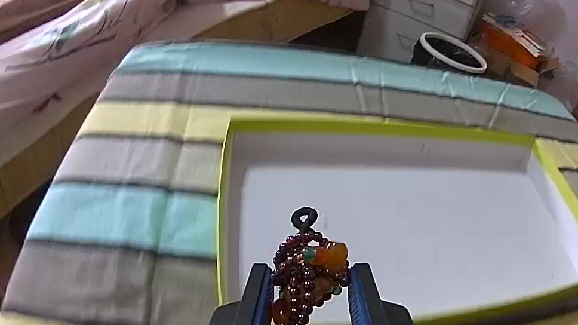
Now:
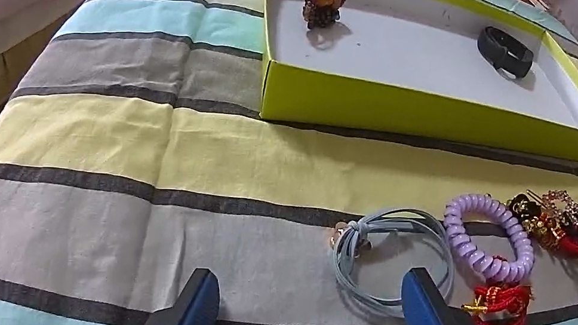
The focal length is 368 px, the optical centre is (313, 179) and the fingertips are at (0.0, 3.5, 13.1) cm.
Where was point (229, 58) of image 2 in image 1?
[192, 272]
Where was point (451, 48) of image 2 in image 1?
[429, 188]
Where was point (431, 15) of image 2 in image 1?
[408, 152]
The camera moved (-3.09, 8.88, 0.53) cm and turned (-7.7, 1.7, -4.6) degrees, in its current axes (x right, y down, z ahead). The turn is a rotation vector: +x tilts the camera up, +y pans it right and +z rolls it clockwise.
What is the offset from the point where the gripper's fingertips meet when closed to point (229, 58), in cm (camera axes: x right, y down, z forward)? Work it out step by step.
In image 1: (192, 272)
Lens distortion: too large to triangulate
Estimated depth ~ 19.7 cm
Right of the camera ~ -4.8 cm
Down from the camera ~ -6.9 cm
From the fingertips = (right, down, depth) - fingertips = (-4.8, -6.9, 19.7) - (0.0, 3.5, 13.1) = (-4.8, -10.4, 6.6) cm
Between the fingers? no
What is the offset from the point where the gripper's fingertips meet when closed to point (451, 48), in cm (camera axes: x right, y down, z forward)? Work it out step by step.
In image 1: (429, 188)
Lens distortion: too large to triangulate
Estimated depth ~ 26.9 cm
Right of the camera ~ 11.2 cm
Down from the camera ~ -10.6 cm
From the fingertips = (right, down, depth) - fingertips = (11.2, -10.6, 26.9) - (0.0, 3.5, 13.1) = (11.2, -14.1, 13.8) cm
Between the fingers? no
